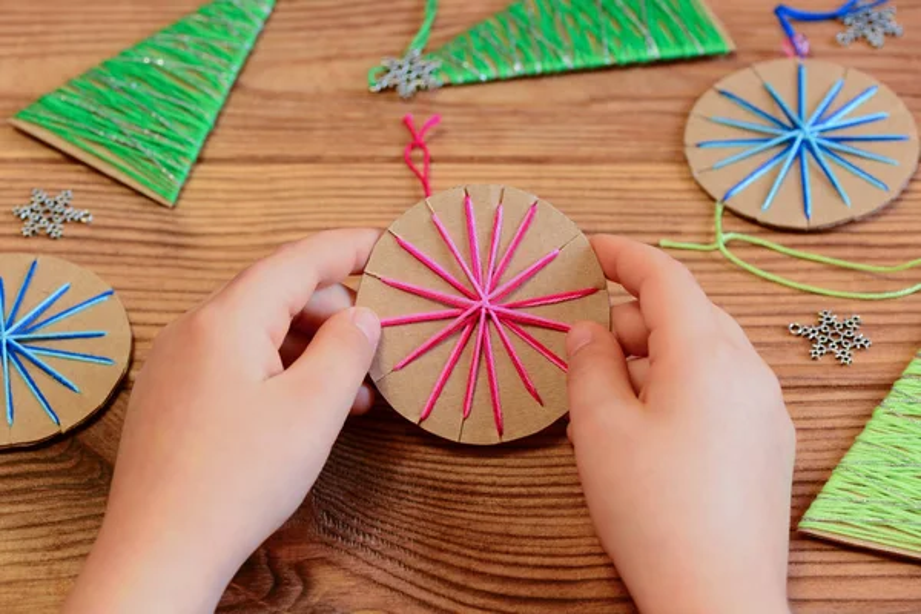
[request] camera to the silver snowflake charm at (834, 336) distance pls
(A) 196 millimeters (B) 412 millimeters
[reply] (B)
[request] camera to the pink yarn star distance pls
(A) 677 millimeters (B) 392 millimeters (C) 227 millimeters (D) 1168 millimeters
[reply] (B)
[request] camera to the blue yarn star ornament at (803, 140) distance pls
(A) 441 millimeters (B) 164 millimeters (C) 269 millimeters
[reply] (A)
[request] camera to the cardboard disc at (430, 364) distance pls
(A) 391 millimeters (B) 1347 millimeters (C) 725 millimeters (D) 2501 millimeters
[reply] (A)
[request] camera to pixel (255, 352) distance pls
(A) 359 millimeters (B) 987 millimeters (C) 503 millimeters (D) 705 millimeters
[reply] (A)
[request] camera to pixel (821, 23) distance pls
(A) 926 millimeters (B) 479 millimeters
[reply] (B)
[request] Estimate the distance between the camera and pixel (689, 95).
(A) 910 millimeters (B) 464 millimeters (C) 1787 millimeters
[reply] (B)
